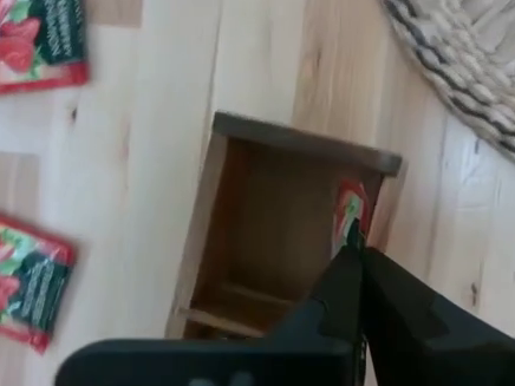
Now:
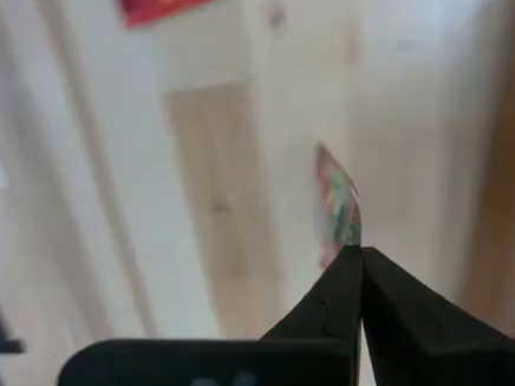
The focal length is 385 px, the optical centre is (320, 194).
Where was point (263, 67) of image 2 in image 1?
[56, 147]
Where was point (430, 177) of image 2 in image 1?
[171, 270]
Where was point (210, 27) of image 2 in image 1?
[25, 110]
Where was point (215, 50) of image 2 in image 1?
[25, 127]
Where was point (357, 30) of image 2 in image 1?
[128, 135]
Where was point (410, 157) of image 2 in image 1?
[156, 247]
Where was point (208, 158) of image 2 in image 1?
out of view
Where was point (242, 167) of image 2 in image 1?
[23, 222]
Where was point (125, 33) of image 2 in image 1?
out of view
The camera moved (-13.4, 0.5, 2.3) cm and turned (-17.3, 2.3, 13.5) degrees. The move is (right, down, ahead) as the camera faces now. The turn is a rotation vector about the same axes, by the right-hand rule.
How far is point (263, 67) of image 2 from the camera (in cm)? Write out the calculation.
In image 1: (56, 147)
Lens distortion: small
Corrected for the turn = (56, 147) rotated by (17.3, -2.3, -13.5) degrees = (-3, 92)
Parallax in x = -3 - 263 = -266 px
Pixels from centre = -3 - 320 = -323 px
Depth = (focal length · move right - pixels from centre · move ahead) / parallax = (385 · (-13.4) - (-323) · 2.3) / (-266) = (-5159 - (-742.9)) / (-266) = -4416.1 / (-266) = 16.6 cm
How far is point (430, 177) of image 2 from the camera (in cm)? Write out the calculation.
In image 1: (171, 270)
Lens distortion: small
Corrected for the turn = (171, 270) rotated by (17.3, -2.3, -13.5) degrees = (165, 188)
Parallax in x = 165 - 430 = -265 px
Pixels from centre = 165 - 320 = -155 px
Depth = (focal length · move right - pixels from centre · move ahead) / parallax = (385 · (-13.4) - (-155) · 2.3) / (-265) = (-5159 - (-356.5)) / (-265) = -4802.5 / (-265) = 18.1 cm
